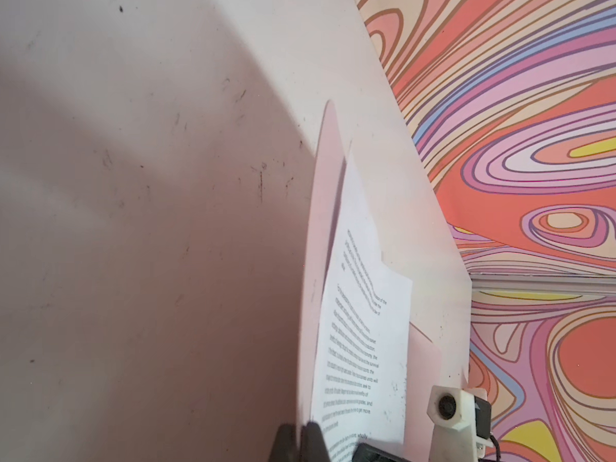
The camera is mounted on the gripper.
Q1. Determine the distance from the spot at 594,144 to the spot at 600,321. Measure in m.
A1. approx. 0.490 m

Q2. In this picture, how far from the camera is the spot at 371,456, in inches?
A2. approx. 9.8 in

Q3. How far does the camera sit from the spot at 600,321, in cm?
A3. approx. 77.8 cm

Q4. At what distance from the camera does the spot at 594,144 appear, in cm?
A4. approx. 48.4 cm

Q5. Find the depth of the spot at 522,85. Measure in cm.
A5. approx. 42.1 cm

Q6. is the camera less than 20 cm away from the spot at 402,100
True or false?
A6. false

